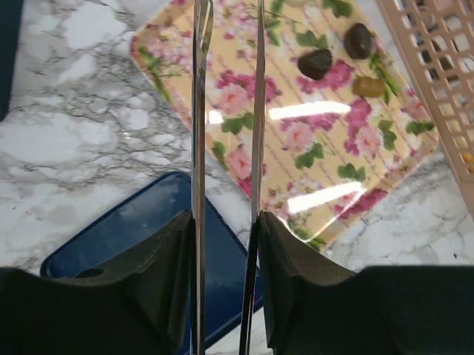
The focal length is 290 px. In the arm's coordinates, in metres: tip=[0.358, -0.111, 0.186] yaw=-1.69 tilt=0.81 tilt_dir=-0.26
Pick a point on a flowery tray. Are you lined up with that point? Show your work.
Flowery tray: pixel (339, 148)
Where the gripper would land, going straight down: (210, 187)
Gap right in the image ≈ 0.143 m
Gap up in the image ≈ 0.043 m
Image right, in the arm's axes = (cos(yaw), sin(yaw)) = (cos(-1.69), sin(-1.69)) = (-0.119, -0.993)
Image up, in the arm's axes = (-sin(yaw), cos(yaw)) = (0.993, -0.119)
Move = gap right · image right + gap up · image up = 0.143 · (-0.119, -0.993) + 0.043 · (0.993, -0.119) = (0.026, -0.147) m
Target = tip + move = (0.358, -0.111) + (0.026, -0.147) = (0.384, -0.258) m
Distance to move = √(0.026² + (-0.147)²) = 0.149 m
Lined up (within 0.02 m)? 0.149 ≥ 0.02, so no
